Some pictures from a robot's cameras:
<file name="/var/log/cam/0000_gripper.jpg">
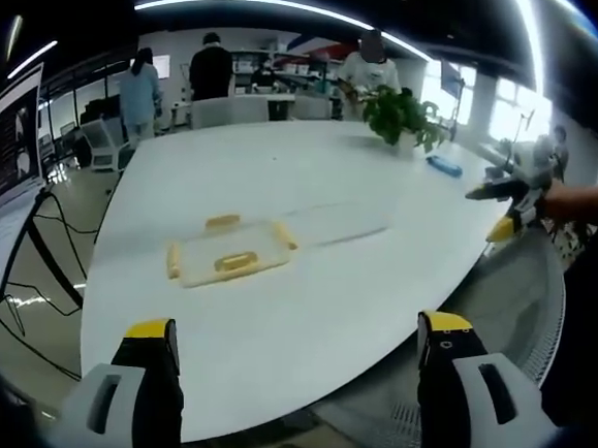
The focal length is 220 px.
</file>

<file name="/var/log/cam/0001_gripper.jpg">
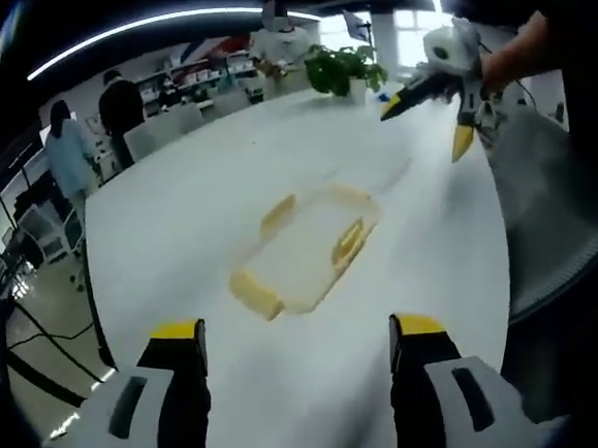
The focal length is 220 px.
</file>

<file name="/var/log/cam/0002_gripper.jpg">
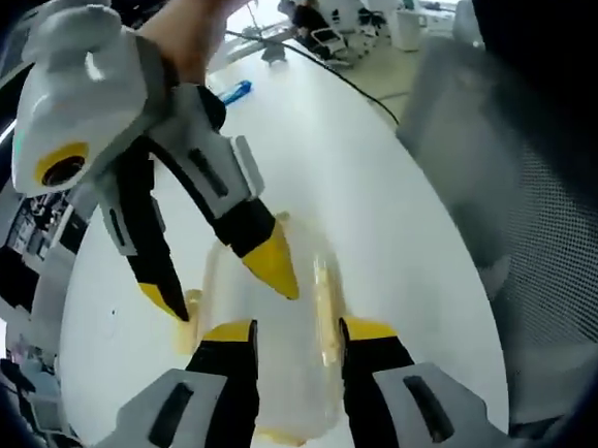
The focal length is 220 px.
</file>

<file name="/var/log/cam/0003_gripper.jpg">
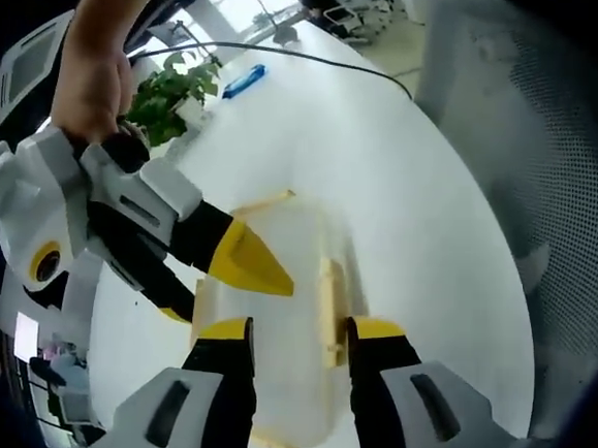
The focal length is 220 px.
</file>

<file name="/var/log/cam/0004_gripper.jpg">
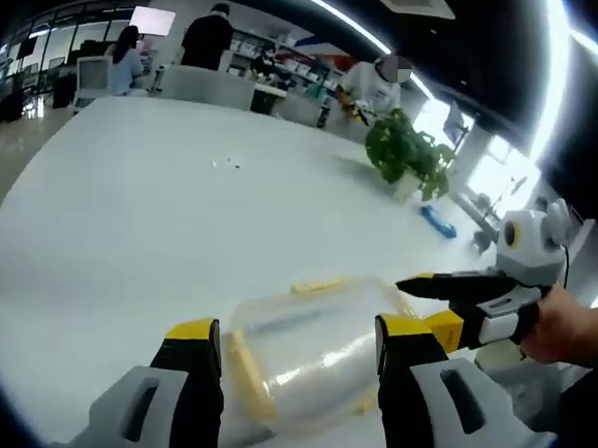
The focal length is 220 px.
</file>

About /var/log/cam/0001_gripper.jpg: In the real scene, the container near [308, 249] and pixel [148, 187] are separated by 0.505 meters, point to point.
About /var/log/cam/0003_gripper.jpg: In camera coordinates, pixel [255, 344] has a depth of 0.197 meters.
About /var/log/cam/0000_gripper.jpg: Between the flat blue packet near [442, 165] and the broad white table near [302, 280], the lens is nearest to the broad white table.
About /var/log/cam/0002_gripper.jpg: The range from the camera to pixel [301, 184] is 0.308 meters.
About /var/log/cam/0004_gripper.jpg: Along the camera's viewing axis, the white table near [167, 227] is 0.249 meters out.
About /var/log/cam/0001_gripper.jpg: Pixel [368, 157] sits 0.409 meters from the camera.
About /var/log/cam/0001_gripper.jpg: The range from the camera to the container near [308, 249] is 0.251 meters.
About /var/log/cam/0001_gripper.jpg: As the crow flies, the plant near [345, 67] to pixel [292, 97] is 0.578 meters.
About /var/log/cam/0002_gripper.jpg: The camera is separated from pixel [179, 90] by 0.075 meters.
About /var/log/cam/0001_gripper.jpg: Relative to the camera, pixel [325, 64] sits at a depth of 0.723 meters.
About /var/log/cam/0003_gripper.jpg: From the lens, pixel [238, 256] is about 0.097 meters away.
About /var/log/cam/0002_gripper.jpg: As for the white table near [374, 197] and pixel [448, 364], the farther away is the white table near [374, 197].
